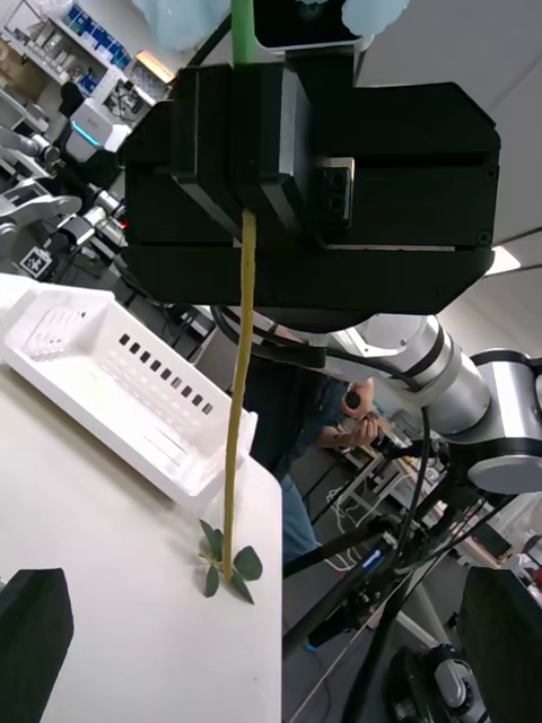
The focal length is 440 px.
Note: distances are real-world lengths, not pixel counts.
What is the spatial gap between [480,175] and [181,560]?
517mm

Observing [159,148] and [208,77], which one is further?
[159,148]

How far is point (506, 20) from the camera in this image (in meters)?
2.393

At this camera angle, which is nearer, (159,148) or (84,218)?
(159,148)

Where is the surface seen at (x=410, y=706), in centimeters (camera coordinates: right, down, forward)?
(58.8, 143.3, 181.6)

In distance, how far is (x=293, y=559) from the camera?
1440mm

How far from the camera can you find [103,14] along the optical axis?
5016 millimetres

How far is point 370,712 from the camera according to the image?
1.806 m

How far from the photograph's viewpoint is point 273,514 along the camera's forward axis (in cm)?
83.5

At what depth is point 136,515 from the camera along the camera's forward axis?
0.532 m

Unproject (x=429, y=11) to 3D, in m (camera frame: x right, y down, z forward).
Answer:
(0.957, -2.083, 2.602)

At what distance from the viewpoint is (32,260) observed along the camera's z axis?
178.7 centimetres

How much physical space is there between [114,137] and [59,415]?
5.705ft

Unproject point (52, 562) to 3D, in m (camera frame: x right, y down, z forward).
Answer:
(-0.192, 0.178, 0.390)

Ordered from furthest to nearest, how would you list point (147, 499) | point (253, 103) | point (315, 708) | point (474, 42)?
point (474, 42) > point (315, 708) > point (147, 499) > point (253, 103)

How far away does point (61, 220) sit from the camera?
1928mm

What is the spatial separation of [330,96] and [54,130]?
7.884 ft

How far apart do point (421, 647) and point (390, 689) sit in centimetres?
54.0

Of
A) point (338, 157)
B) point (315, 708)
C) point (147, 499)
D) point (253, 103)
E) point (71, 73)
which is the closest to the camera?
point (253, 103)

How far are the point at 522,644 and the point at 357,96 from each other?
5.30 inches

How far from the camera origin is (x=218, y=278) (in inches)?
5.55

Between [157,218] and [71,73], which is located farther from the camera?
[71,73]

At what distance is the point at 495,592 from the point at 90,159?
2265 millimetres
